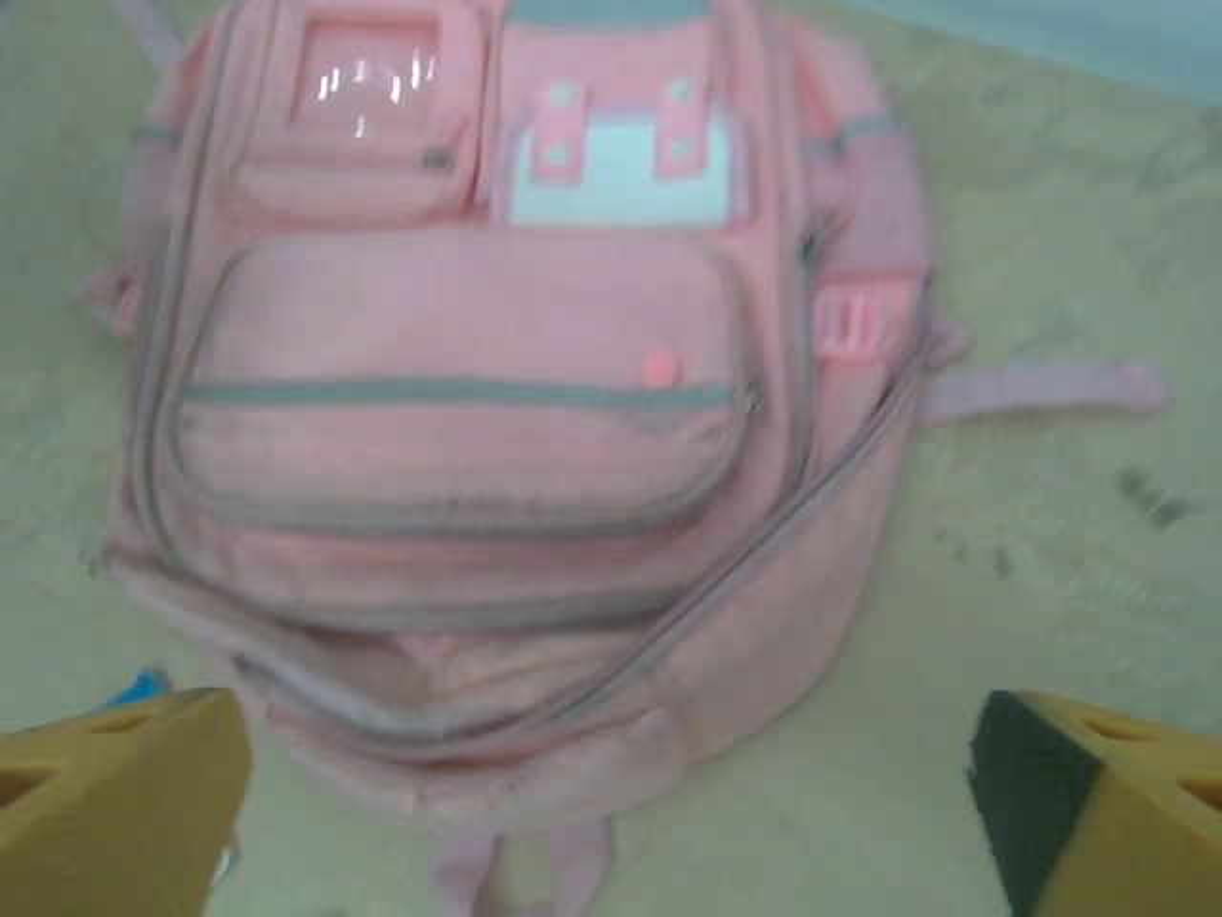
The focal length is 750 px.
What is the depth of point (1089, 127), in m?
0.43
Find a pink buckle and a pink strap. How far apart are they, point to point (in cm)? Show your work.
Pink buckle: pixel (562, 104), depth: about 36.2 cm
Pink strap: pixel (579, 851), depth: about 26.6 cm
Difference across the image: about 31.0 cm
Depth difference = 36.2 - 26.6 = 9.6 cm
Total distance = sqrt(difference across the image^2 + depth difference^2) = sqrt(31.0^2 + 9.6^2) = 32.5 cm
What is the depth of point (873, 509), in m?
0.29
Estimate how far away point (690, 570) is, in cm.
26.2
